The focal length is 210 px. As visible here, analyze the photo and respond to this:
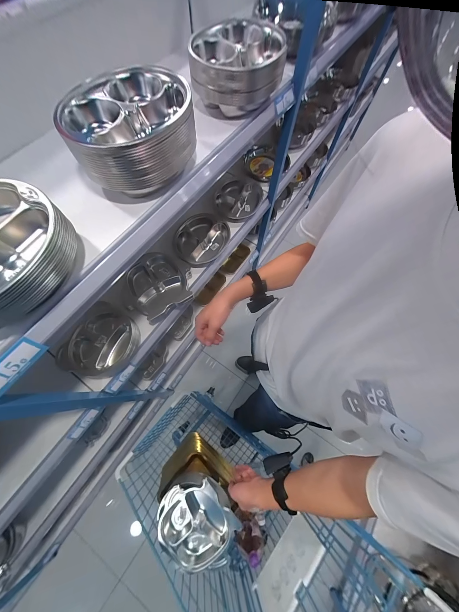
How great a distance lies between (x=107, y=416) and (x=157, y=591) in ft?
3.186

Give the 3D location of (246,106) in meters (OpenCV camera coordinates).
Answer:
(0.039, -0.452, 0.484)

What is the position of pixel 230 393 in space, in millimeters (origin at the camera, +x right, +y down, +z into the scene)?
(8, 602, 1473)

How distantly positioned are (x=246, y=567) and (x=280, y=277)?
1.040 metres

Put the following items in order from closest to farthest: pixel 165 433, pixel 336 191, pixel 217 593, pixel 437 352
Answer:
pixel 437 352 → pixel 336 191 → pixel 217 593 → pixel 165 433

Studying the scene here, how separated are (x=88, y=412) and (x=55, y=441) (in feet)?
0.355

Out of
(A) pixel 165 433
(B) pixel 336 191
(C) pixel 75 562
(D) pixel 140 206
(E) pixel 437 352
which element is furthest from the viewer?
(C) pixel 75 562

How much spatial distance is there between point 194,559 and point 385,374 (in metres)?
0.798

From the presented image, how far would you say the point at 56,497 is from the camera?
85.3cm

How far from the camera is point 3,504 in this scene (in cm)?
54.8

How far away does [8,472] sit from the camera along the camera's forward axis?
543 mm

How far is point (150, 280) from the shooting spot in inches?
29.49

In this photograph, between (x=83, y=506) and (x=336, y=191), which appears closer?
(x=336, y=191)

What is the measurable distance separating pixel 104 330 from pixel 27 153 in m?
0.448

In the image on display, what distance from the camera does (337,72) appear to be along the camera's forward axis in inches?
43.05

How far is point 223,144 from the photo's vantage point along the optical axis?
1.554 ft

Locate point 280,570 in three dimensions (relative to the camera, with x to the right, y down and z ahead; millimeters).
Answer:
(159, 830, 671)

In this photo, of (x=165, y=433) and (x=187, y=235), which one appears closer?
(x=187, y=235)

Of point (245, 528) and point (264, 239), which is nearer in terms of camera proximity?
point (245, 528)

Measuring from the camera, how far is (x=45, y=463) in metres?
0.591

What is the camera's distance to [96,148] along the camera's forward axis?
311 mm

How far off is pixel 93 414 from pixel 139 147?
68.8 cm

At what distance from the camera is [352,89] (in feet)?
3.625
